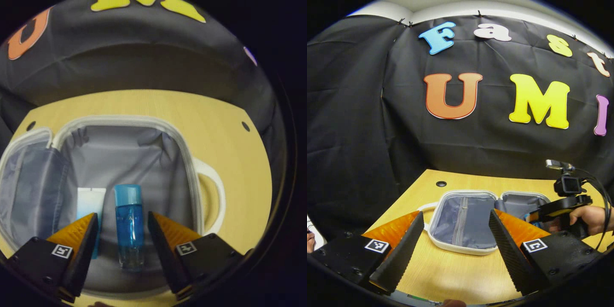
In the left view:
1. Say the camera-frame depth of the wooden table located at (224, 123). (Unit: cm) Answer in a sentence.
The wooden table located at (224, 123) sits 40 centimeters from the camera.
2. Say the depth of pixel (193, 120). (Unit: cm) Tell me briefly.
Pixel (193, 120) sits 39 centimeters from the camera.
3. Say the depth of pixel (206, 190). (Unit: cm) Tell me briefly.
Pixel (206, 190) sits 26 centimeters from the camera.
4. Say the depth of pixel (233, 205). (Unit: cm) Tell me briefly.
Pixel (233, 205) sits 25 centimeters from the camera.
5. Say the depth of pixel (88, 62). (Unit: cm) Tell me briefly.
Pixel (88, 62) sits 35 centimeters from the camera.
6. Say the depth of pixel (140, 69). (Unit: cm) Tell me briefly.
Pixel (140, 69) sits 45 centimeters from the camera.
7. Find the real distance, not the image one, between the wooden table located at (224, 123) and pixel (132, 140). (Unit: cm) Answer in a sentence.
The vector from the wooden table located at (224, 123) to pixel (132, 140) has a length of 32 centimeters.
